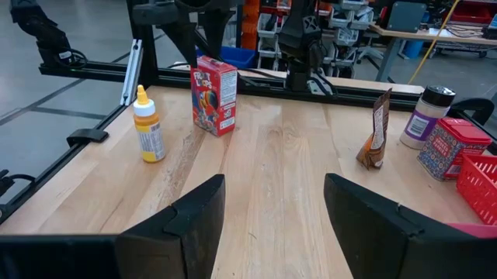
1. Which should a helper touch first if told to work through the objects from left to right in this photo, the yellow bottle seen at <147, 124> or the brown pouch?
the yellow bottle
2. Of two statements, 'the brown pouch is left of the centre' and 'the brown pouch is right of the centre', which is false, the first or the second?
the first
